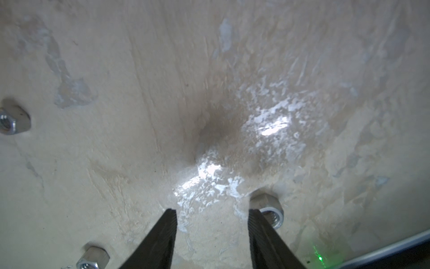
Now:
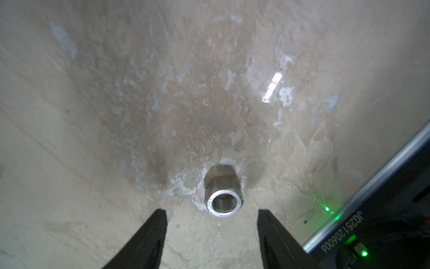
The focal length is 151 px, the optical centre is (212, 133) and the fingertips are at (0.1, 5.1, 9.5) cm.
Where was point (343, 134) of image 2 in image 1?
[375, 207]
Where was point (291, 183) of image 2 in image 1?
[316, 226]
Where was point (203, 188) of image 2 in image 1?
[248, 197]
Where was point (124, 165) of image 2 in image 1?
[201, 148]
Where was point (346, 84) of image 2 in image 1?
[397, 173]
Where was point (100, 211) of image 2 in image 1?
[151, 175]
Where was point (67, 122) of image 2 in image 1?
[180, 93]
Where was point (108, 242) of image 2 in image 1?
[137, 204]
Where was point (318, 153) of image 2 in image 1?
[349, 213]
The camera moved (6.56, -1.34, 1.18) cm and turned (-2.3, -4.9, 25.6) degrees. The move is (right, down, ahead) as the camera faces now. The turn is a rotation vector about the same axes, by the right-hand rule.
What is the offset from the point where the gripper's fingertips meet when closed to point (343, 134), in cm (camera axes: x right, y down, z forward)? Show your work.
Same point in image 1: (375, 207)
Lens distortion: small
Corrected for the turn = (375, 207) rotated by (2.3, 4.9, -25.6) degrees = (421, 120)
Parallax in x = 421 - 343 = 78 px
Pixels from centre = 421 - 212 = 209 px
Depth = (focal length * move right - pixels from centre * move ahead) / parallax = (151 * 6.56 - 209 * 1.18) / 78 = (990.56 - 246.62) / 78 = 743.94 / 78 = 9.5 cm
Right of the camera = (x - centre x) * depth / focal length = (343 - 212) * 9.5 / 151 = 8.2 cm
Down from the camera = (y - centre y) * depth / focal length = (134 - 133) * 9.5 / 151 = 0.1 cm
From the fingertips = (right, down, depth) - fingertips = (8.2, 0.1, 9.5) - (0.1, 5.1, 9.5) = (8.1, -5.0, 0.0) cm
Is that point where the fingertips would close? no
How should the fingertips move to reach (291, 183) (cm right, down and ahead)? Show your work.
Same point in image 1: (316, 226)
Lens distortion: small
Corrected for the turn = (316, 226) rotated by (2.3, 4.9, -25.6) degrees = (365, 165)
Parallax in x = 365 - 291 = 74 px
Pixels from centre = 365 - 212 = 153 px
Depth = (focal length * move right - pixels from centre * move ahead) / parallax = (151 * 6.56 - 153 * 1.18) / 74 = (990.56 - 180.54) / 74 = 810.02 / 74 = 10.9 cm
Right of the camera ~ 5.7 cm
Down from the camera ~ 3.4 cm
From the fingertips = (right, down, depth) - fingertips = (5.7, 3.4, 10.9) - (0.1, 5.1, 9.5) = (5.6, -1.7, 1.4) cm
Is that point where the fingertips would close? no
